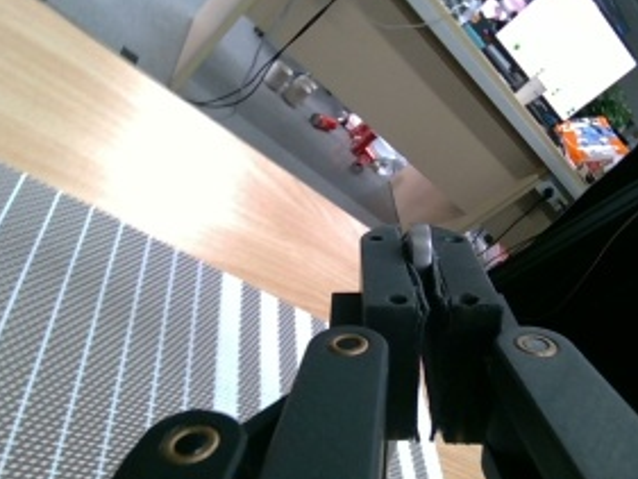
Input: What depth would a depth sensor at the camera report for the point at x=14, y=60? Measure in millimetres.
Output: Around 227mm
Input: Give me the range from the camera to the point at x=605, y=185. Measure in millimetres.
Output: Around 1393mm
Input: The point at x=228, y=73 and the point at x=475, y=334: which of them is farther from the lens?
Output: The point at x=228, y=73
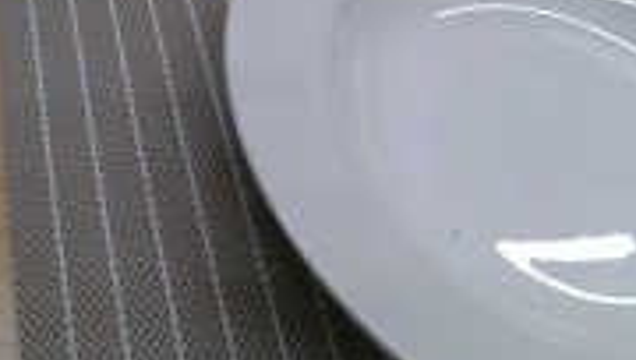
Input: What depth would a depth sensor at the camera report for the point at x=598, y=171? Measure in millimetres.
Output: Around 236mm
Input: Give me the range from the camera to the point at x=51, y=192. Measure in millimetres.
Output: Around 199mm
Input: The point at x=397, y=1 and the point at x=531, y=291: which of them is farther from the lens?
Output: The point at x=397, y=1
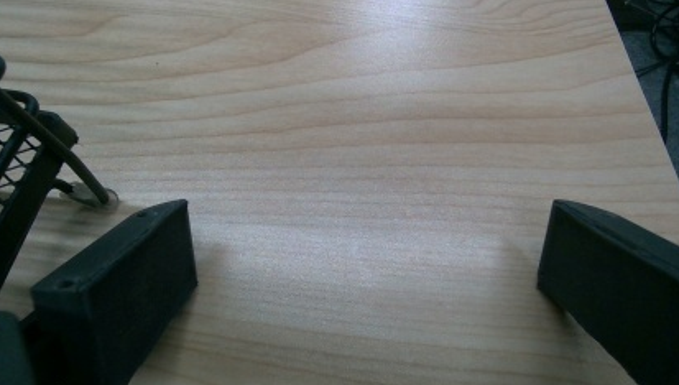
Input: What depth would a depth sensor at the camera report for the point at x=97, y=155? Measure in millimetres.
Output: Around 143mm
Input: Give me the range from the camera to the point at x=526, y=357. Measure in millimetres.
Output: Around 109mm
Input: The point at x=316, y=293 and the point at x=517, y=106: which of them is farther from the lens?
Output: The point at x=517, y=106
